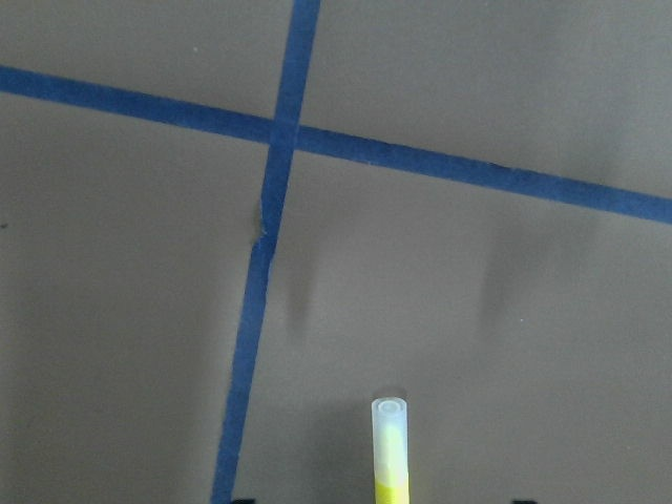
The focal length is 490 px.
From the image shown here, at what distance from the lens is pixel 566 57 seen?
19.1 cm

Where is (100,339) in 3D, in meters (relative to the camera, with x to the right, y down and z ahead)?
(-0.106, 0.040, 0.216)

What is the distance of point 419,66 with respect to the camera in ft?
0.629

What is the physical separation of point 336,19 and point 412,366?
0.490 feet

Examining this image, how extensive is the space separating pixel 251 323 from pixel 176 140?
0.084 metres

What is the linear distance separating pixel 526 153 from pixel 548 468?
14.8 cm

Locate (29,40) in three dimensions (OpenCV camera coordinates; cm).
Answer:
(-12.1, -8.3, 19.0)

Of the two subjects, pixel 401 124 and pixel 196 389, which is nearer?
pixel 401 124

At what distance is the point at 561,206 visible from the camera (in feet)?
0.667

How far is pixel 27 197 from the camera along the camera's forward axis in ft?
0.666

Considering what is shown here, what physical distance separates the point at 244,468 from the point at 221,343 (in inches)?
2.51

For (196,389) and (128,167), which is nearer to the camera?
(128,167)

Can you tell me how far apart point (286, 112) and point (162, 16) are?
0.060 meters

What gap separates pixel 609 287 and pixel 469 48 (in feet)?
0.386

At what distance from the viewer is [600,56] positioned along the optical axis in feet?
0.627

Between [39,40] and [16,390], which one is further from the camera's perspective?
[16,390]

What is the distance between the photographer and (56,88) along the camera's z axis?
194 millimetres

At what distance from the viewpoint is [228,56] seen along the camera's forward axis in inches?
7.52

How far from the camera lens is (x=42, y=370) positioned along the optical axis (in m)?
0.219

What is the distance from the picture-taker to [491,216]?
204 millimetres

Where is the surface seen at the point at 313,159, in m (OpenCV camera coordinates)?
(-0.010, -0.038, 0.199)
